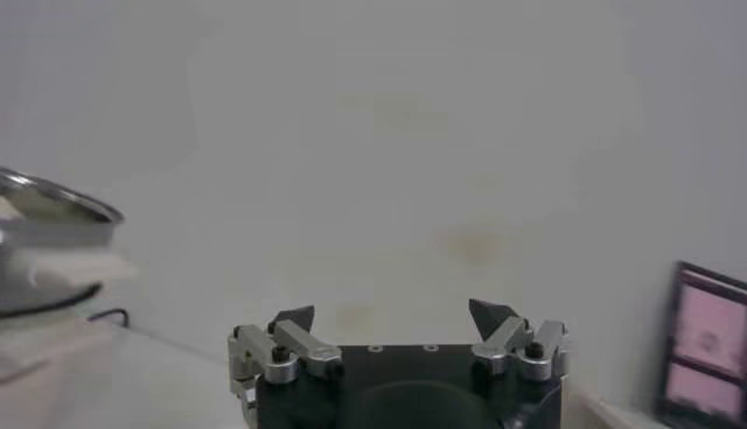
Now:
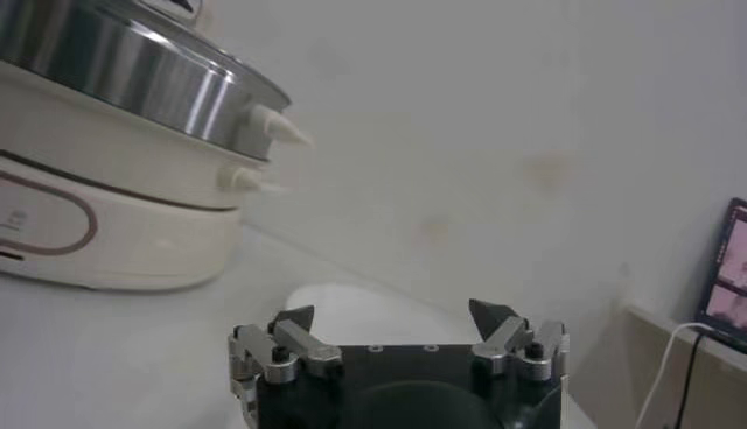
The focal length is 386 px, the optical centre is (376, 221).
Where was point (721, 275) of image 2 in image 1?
[678, 352]
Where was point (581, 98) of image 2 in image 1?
[502, 166]
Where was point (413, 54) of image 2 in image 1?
[315, 131]
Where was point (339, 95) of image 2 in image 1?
[236, 180]
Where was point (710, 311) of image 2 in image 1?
[672, 396]
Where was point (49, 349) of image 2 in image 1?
out of view
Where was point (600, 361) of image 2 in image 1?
out of view
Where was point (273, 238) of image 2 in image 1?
[170, 347]
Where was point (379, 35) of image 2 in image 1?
[277, 114]
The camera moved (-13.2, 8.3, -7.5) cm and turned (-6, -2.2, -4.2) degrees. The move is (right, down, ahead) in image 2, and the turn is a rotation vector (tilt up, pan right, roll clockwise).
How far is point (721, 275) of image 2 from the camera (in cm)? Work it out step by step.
Same point in image 1: (678, 352)
Lens distortion: small
Corrected for the turn = (678, 352) rotated by (6, 2.2, 4.2) degrees = (683, 334)
Shift in y = 334 - 275 = 59 px
Pixels from centre = 334 - 221 = 113 px
Depth = (focal length × move down - pixels from centre × move ahead) / shift = (386 × 8.3 - 113 × (-7.5)) / 59 = (3203.8 - (-847.5)) / 59 = 4051.3 / 59 = 68.7 cm
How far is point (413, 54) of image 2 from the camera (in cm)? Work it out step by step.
Same point in image 1: (315, 131)
Lens distortion: small
Corrected for the turn = (315, 131) rotated by (6, 2.2, 4.2) degrees = (337, 84)
Shift in x = 337 - 413 = -76 px
Pixels from centre = 337 - 376 = -39 px
Depth = (focal length × move right - pixels from centre × move ahead) / shift = (386 × (-13.2) - (-39) × (-7.5)) / (-76) = (-5095.2 - 292.5) / (-76) = -5387.7 / (-76) = 70.9 cm
